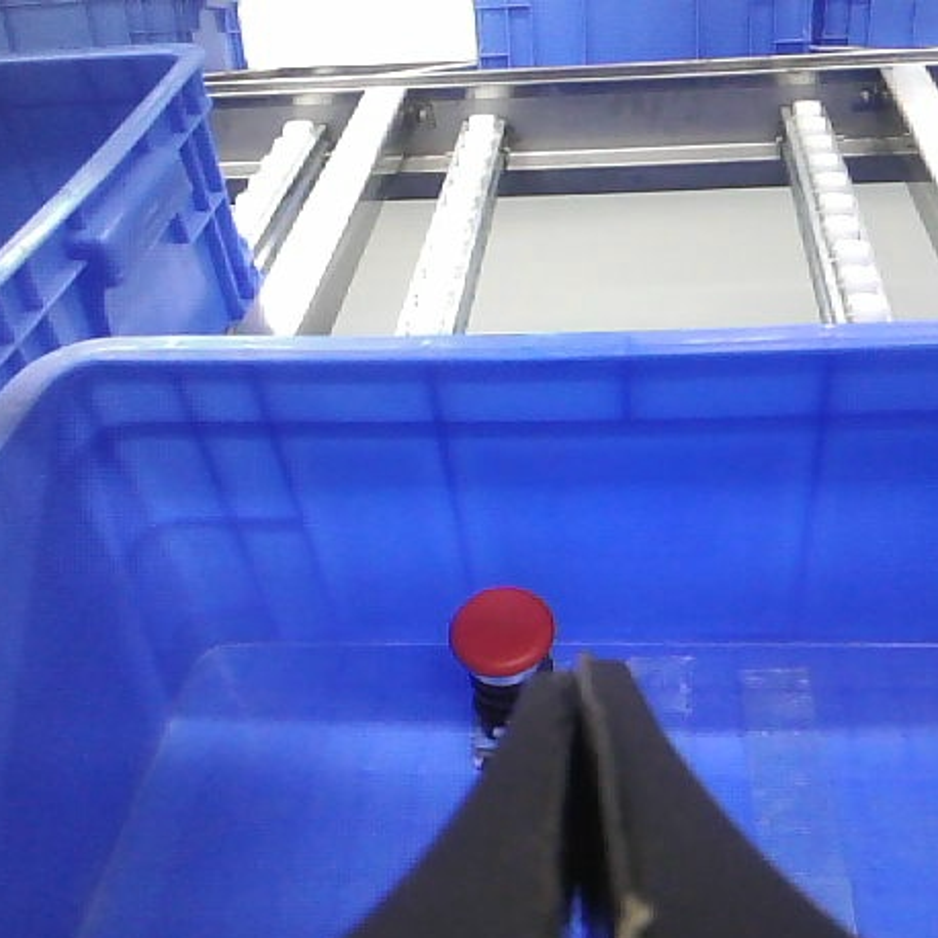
I'd like to know the width of the red button. -> 3.8cm
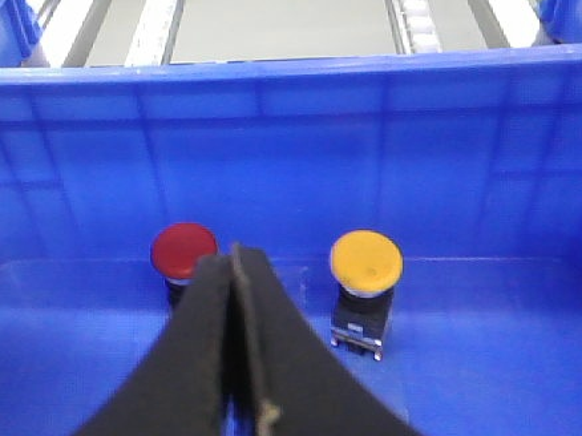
I'd like to know the width of the yellow button at x=366, y=263. -> 3.8cm
